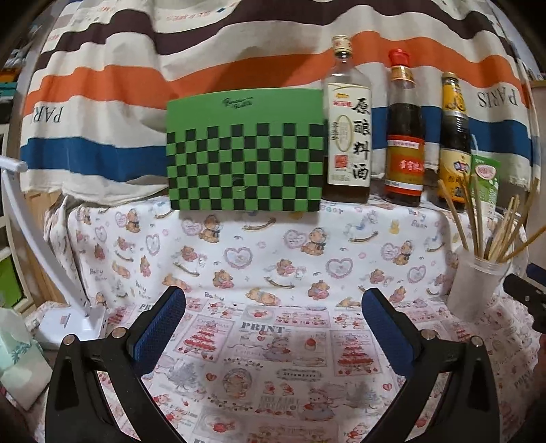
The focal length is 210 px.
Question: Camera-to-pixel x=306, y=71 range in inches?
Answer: Around 11.4 inches.

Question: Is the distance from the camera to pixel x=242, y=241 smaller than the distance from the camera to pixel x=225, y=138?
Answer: No.

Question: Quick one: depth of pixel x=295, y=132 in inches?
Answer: Around 7.7 inches.

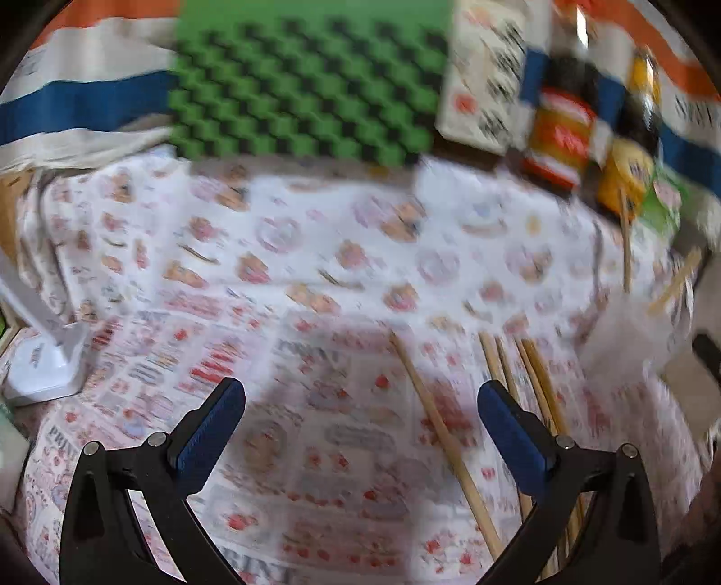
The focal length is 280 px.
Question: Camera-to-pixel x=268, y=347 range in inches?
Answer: Around 8.5 inches.

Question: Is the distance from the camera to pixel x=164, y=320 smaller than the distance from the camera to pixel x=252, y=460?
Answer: No.

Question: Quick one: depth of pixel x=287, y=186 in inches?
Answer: Around 7.2 inches.

